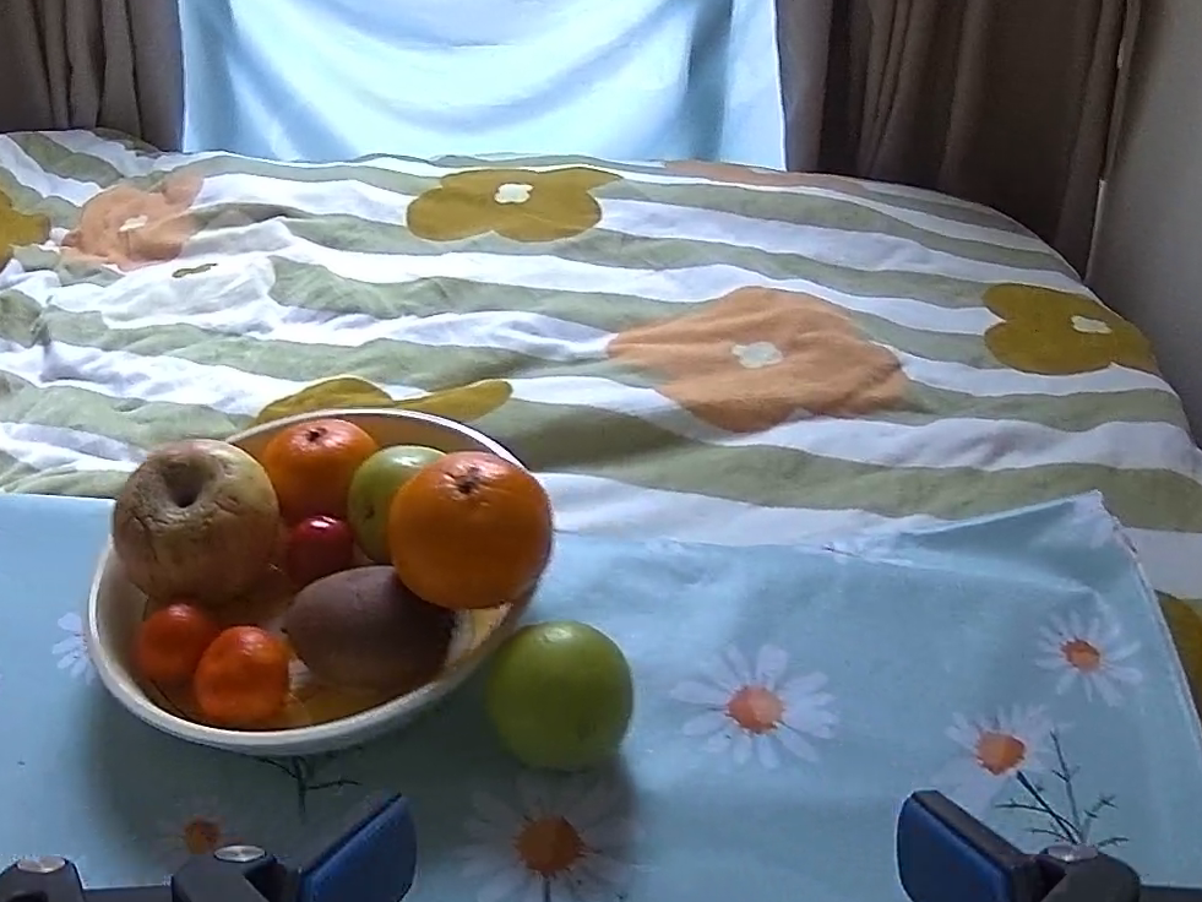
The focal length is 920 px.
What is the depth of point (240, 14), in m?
1.328
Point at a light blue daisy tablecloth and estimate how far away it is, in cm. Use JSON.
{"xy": [882, 718], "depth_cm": 34.9}
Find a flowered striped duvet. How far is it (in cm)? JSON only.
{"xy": [514, 289], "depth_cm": 97.1}
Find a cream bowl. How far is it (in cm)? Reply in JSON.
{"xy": [121, 669], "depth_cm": 31.7}
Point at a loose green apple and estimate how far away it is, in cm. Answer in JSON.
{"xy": [560, 696], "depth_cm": 30.3}
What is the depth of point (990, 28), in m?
1.174
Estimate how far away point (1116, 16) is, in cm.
105.3
